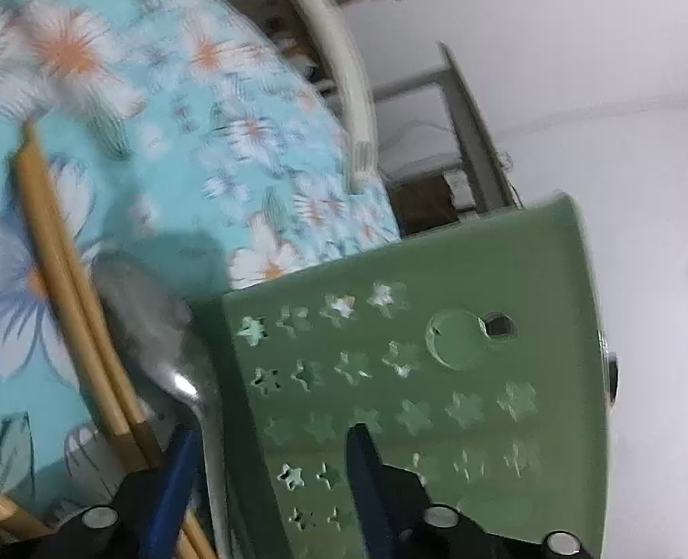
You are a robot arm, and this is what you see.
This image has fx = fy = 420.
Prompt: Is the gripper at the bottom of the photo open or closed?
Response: The gripper appears to be open, as its fingers are spread apart.

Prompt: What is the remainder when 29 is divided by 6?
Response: Five

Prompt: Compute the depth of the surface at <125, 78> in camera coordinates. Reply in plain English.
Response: About 135 mm.

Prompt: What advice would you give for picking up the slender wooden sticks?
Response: Grip them gently around the middle.

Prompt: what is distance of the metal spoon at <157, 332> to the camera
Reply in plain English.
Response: Its depth is about 117 mm.

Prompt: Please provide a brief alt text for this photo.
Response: Gripper above utensils and a green perforated container

